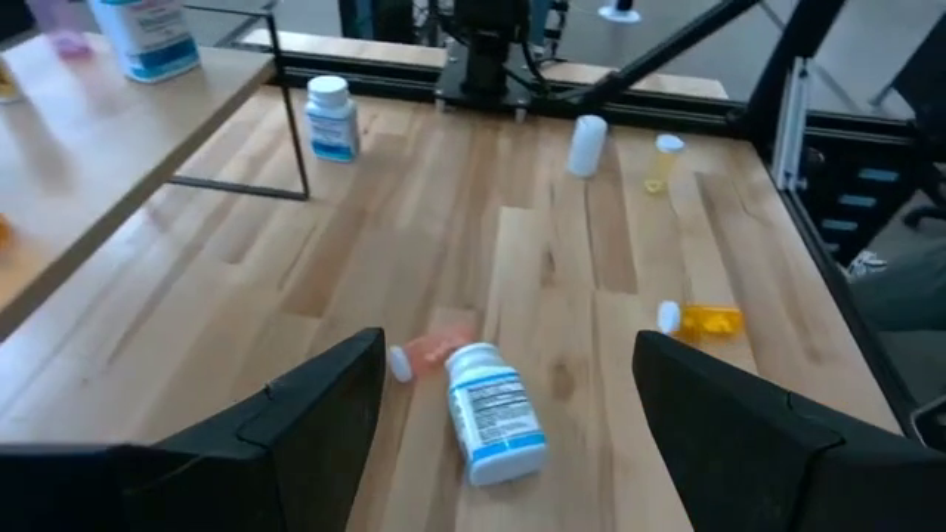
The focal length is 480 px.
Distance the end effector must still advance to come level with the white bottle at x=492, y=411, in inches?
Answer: 6.1 inches more.
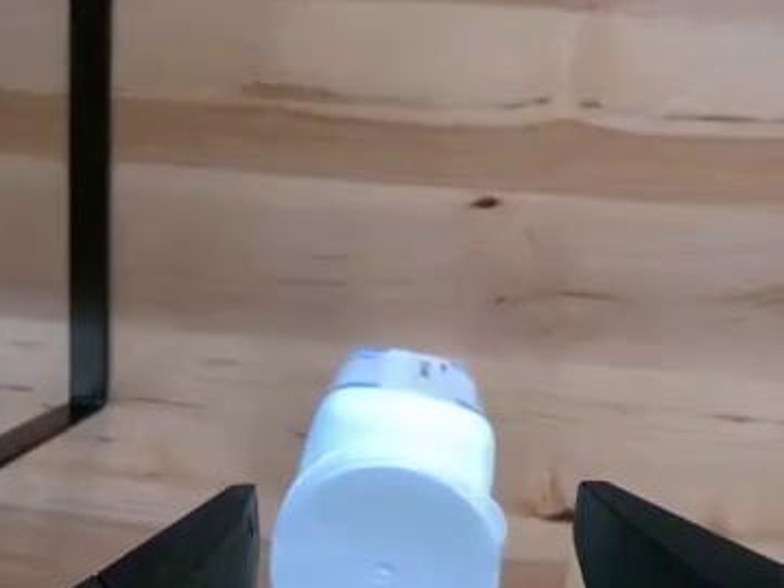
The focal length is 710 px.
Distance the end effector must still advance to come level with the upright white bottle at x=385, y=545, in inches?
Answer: 0.3 inches more.
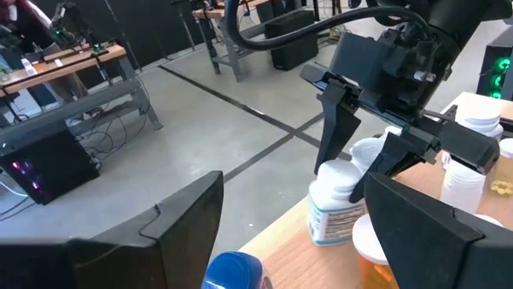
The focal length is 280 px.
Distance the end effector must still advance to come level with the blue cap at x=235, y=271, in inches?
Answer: 2.2 inches more.
